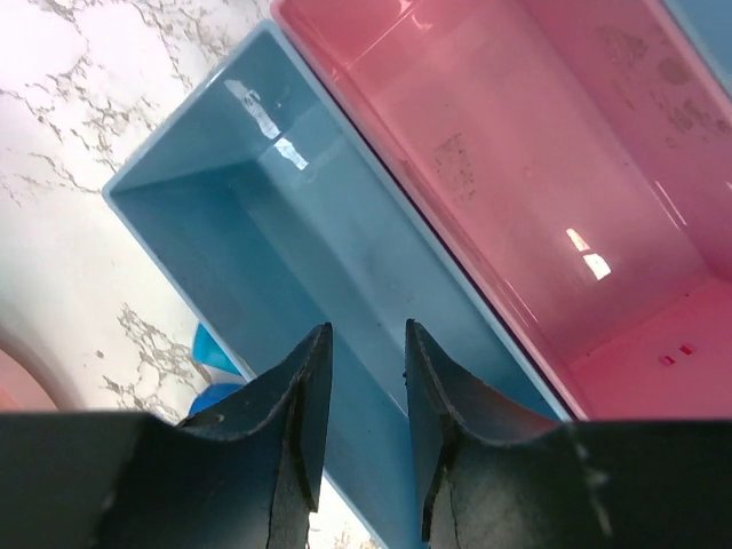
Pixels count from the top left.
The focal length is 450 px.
- depth to the spot at pixel [185, 352]: 23.8 centimeters.
- camera proximity the spot at pixel [21, 74] vs the spot at pixel [487, 61]: The spot at pixel [487, 61].
- deeper of the spot at pixel [698, 243] and the spot at pixel [93, 304]: The spot at pixel [93, 304].
- depth reading for the spot at pixel [116, 109]: 21.1 centimeters.
- the spot at pixel [455, 60] depth value: 18.1 centimeters.
